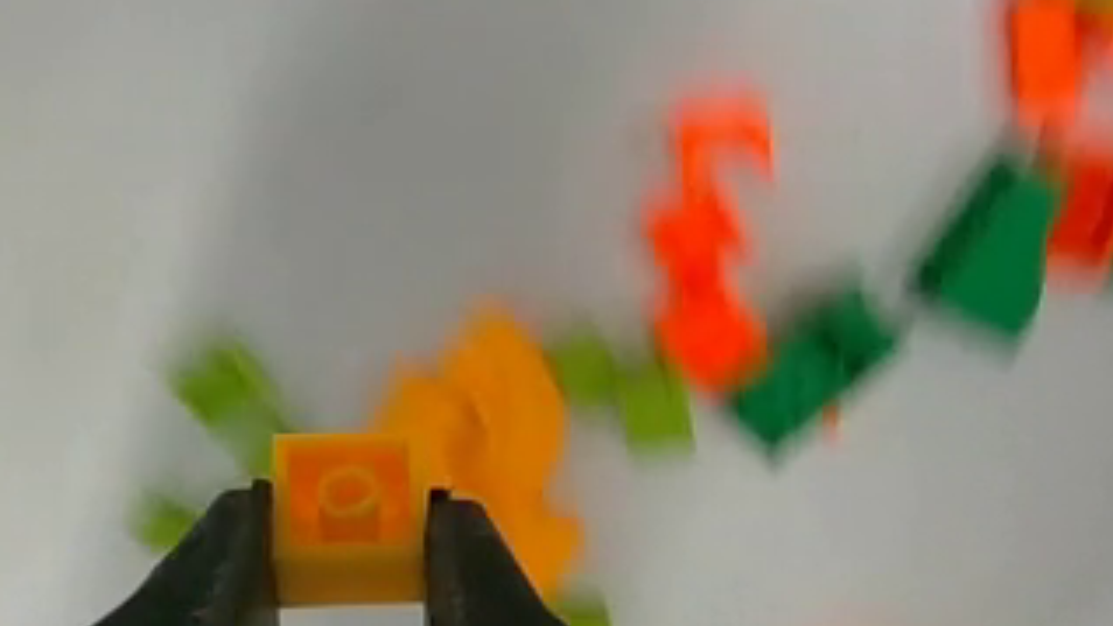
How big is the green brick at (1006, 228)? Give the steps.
Real size: about 2.9 cm
Endpoints: (962, 318), (1035, 171)
Apparent size = sqrt((1035 - 962)^2 + (318 - 171)^2) = 164 px
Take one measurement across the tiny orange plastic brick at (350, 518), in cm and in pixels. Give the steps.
Real size: about 1.9 cm
Endpoints: (350, 435), (350, 603)
Apparent size = 603 - 435 = 168 px
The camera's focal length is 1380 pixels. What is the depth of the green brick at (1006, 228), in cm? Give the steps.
Depth = focal length * real size / apparent size = 1380 * 2.9 / 164 = 24.4 cm
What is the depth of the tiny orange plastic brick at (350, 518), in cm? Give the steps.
Depth = focal length * real size / apparent size = 1380 * 1.9 / 168 = 15.6 cm
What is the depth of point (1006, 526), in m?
0.281
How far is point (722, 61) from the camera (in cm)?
24.3
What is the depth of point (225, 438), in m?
0.278
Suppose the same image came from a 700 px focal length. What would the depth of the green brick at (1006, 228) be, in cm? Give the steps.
Depth = focal length * real size / apparent size = 700 * 2.9 / 164 = 12.4 cm
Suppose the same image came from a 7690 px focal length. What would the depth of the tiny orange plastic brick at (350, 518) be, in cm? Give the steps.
Depth = focal length * real size / apparent size = 7690 * 1.9 / 168 = 87.0 cm
